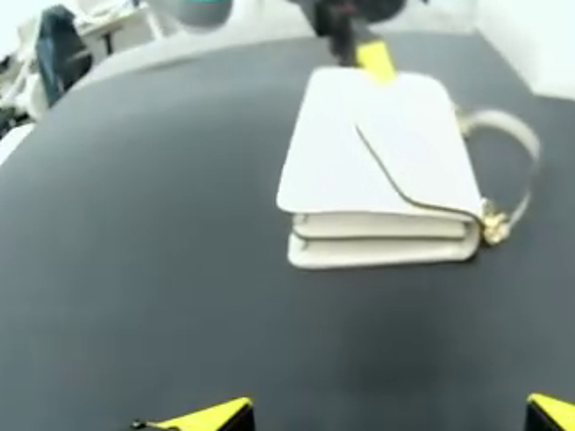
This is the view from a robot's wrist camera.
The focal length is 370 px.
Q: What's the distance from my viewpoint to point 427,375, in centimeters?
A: Close to 19.1 centimeters.
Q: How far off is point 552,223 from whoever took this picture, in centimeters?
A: 25.5 centimeters or so.
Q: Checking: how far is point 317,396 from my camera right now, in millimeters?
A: Roughly 197 millimeters from the viewpoint.
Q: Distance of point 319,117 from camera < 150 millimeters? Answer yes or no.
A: No.
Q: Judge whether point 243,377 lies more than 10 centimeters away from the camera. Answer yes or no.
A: Yes.
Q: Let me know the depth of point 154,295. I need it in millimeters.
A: Roughly 276 millimeters.
